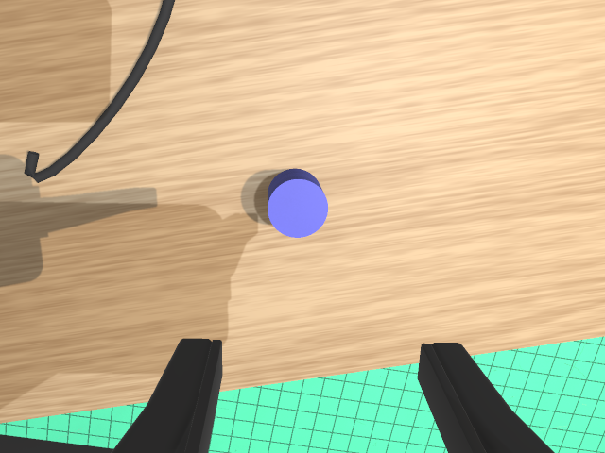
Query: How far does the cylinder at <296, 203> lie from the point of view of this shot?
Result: 284 millimetres
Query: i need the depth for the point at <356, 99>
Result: 304 millimetres
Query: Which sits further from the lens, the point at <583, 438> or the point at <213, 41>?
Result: the point at <583, 438>
